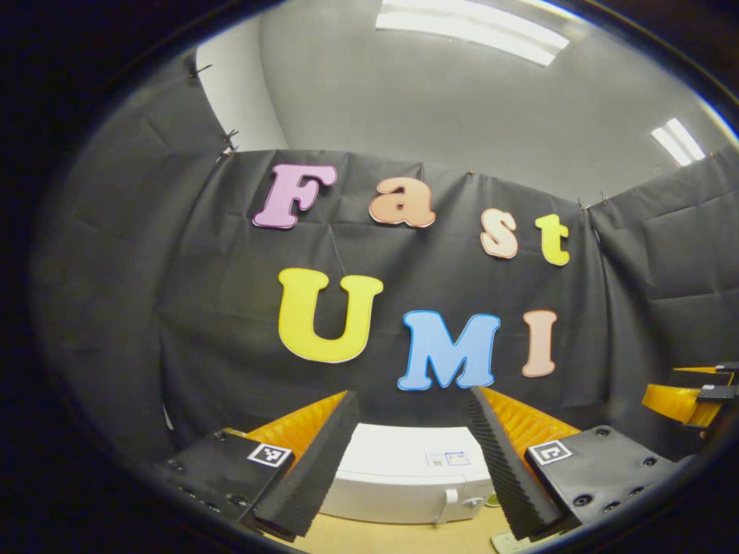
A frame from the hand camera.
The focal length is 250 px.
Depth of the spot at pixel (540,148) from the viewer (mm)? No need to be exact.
1599mm
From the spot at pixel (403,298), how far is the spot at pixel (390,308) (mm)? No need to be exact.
57mm
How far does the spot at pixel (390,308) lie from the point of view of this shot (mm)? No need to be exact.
798mm
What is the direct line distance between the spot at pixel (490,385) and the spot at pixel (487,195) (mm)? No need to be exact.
935mm
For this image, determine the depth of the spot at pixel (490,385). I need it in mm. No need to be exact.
711mm
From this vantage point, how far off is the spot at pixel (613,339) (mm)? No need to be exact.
622mm
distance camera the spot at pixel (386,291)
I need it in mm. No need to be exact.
815mm
